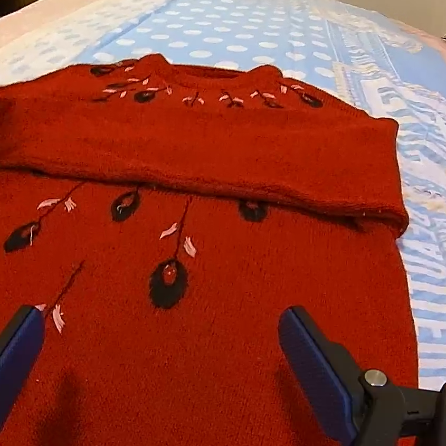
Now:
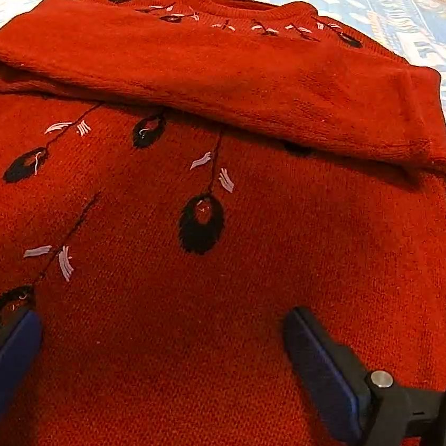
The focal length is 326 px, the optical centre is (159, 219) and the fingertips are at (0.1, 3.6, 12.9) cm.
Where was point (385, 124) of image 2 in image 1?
[337, 182]
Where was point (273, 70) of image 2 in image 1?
[236, 141]
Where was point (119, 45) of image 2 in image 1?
[98, 127]
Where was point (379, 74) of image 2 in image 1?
[335, 133]
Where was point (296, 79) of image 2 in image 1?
[257, 147]
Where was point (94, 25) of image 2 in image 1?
[76, 108]
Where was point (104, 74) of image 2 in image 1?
[86, 156]
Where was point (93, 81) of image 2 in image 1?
[76, 163]
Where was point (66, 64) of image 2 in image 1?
[53, 147]
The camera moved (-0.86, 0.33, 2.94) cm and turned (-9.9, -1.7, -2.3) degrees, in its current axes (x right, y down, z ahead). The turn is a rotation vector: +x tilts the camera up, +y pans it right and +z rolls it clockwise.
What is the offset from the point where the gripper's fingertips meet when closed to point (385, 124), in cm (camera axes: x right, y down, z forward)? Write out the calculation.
Same point in image 1: (337, 182)
Lens distortion: too large to triangulate
Estimated depth ≈ 15.6 cm
Right of the camera ≈ 13.7 cm
Down from the camera ≈ -5.8 cm
From the fingertips = (right, down, depth) - fingertips = (13.7, -5.8, 15.6) - (0.1, 3.6, 12.9) = (13.6, -9.4, 2.7) cm
Between the fingers? no
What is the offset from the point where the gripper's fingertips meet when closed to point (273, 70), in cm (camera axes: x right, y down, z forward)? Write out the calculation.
Same point in image 1: (236, 141)
Lens distortion: too large to triangulate
Estimated depth ≈ 19.0 cm
Right of the camera ≈ 7.5 cm
Down from the camera ≈ -9.9 cm
From the fingertips = (right, down, depth) - fingertips = (7.5, -9.9, 19.0) - (0.1, 3.6, 12.9) = (7.4, -13.5, 6.1) cm
Between the fingers? no
